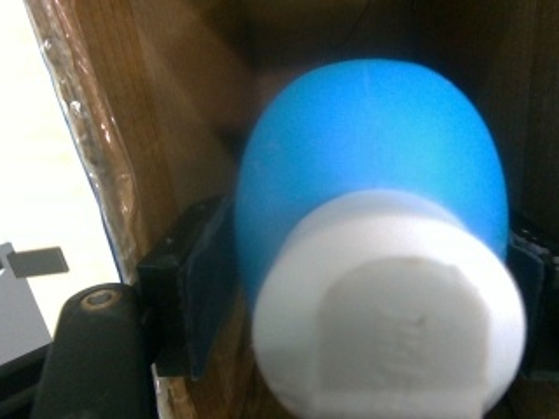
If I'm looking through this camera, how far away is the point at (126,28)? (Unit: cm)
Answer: 7.2 cm
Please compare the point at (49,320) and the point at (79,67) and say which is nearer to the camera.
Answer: the point at (79,67)
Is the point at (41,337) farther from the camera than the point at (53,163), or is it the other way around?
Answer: the point at (41,337)
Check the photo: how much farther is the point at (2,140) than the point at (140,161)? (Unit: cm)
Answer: 20.4 cm
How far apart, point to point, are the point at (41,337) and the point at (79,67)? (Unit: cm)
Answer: 140.1 cm
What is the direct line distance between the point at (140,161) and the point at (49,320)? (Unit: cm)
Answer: 31.8 cm
